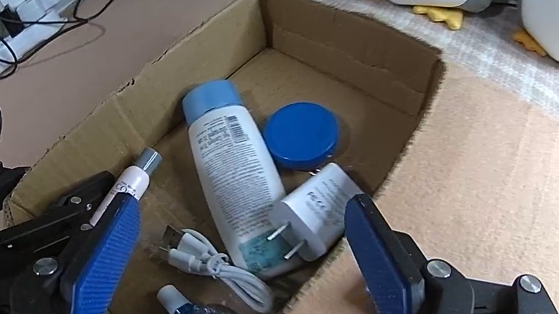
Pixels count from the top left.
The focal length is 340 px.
Input: Range to the small white bottle located at (x=240, y=182)? A rough figure will do.
Output: About 202 millimeters.
Input: Do you know how wide the small white bottle located at (x=240, y=182) is? A rough figure will do.
Output: About 48 millimeters.
Input: Can you tell me which is farther away, the white charger located at (x=309, y=217) or the cardboard box?
Output: The cardboard box.
